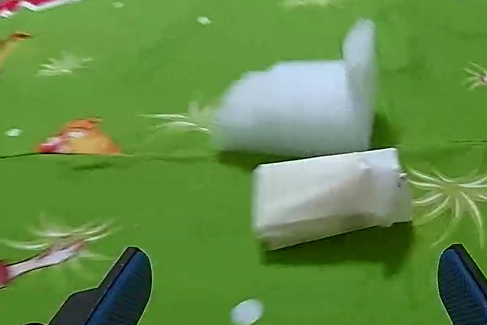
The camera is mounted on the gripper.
would the tissue wad seen at (x=316, y=197) be more than 14 mm across
[1] No
[2] Yes
-> [2]
What is the longest measurement of the tissue wad seen at (x=316, y=197)?
[1] 100 mm
[2] 70 mm
-> [2]
Nearer to camera: the tissue wad seen at (x=316, y=197), or the white foam block seen at (x=290, y=107)?
[1] the tissue wad
[2] the white foam block
-> [1]
